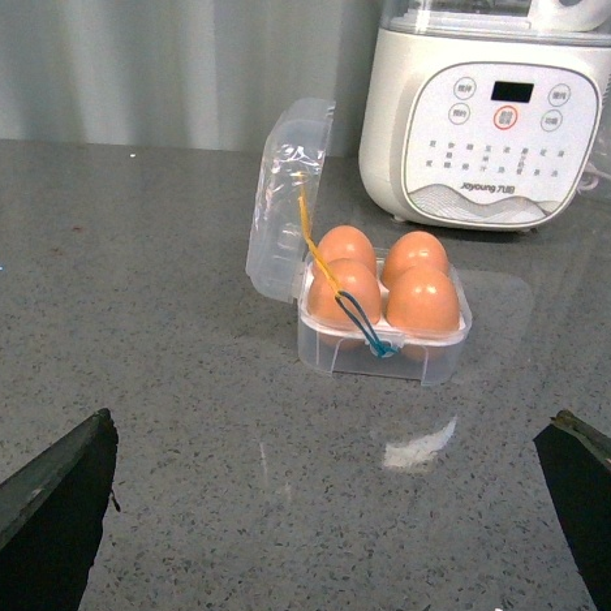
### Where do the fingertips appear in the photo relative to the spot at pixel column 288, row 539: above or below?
The fingertips appear above the spot at pixel column 288, row 539 in the photo.

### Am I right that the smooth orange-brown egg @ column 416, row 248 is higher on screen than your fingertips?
Yes.

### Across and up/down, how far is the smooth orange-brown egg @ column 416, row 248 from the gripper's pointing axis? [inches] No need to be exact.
Move the gripper 3 in right and 2 in down.

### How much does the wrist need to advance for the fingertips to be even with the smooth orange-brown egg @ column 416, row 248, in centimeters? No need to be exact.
Looks like 23 cm.

